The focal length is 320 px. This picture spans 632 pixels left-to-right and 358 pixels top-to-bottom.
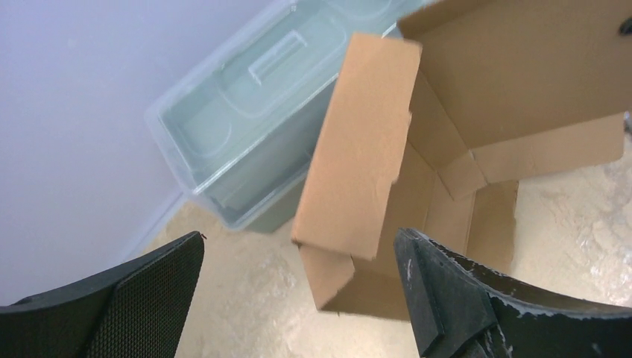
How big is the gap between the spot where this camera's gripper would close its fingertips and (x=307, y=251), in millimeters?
120

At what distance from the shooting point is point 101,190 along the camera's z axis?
0.550 m

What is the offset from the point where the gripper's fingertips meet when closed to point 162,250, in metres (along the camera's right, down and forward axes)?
(-0.048, 0.000, -0.037)

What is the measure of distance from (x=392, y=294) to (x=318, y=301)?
14.2 centimetres

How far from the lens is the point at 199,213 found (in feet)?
2.056

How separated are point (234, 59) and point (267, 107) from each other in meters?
0.103

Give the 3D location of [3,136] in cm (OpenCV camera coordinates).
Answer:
(-41.8, -6.0, 41.7)

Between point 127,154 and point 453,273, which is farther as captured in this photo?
point 127,154

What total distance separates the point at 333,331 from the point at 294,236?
1.013 feet

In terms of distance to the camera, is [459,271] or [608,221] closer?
[459,271]

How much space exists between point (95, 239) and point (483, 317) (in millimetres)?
696

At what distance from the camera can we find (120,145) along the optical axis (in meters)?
0.533

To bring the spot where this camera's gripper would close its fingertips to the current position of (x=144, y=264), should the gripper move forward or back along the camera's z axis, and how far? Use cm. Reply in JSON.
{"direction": "back", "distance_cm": 4.9}

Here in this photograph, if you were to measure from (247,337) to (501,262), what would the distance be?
397mm

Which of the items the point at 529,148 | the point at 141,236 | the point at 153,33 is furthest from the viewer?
the point at 141,236

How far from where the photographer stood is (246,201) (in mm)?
461

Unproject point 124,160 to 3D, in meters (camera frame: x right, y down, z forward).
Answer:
(-0.342, -0.036, 0.551)

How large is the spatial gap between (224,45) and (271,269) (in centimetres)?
35.7

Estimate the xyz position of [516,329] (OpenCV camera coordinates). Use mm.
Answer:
(40, 30, 65)

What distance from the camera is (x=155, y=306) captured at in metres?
0.102

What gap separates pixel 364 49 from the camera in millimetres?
258

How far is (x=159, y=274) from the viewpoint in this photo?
10.4cm

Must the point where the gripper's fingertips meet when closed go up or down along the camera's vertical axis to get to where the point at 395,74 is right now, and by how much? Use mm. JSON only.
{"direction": "up", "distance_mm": 108}

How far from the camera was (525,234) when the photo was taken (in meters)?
0.448

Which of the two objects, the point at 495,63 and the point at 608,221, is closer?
the point at 495,63

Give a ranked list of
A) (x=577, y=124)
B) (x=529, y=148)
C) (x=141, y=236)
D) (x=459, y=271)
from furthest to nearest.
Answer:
1. (x=141, y=236)
2. (x=529, y=148)
3. (x=577, y=124)
4. (x=459, y=271)

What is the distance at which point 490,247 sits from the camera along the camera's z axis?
1.444ft
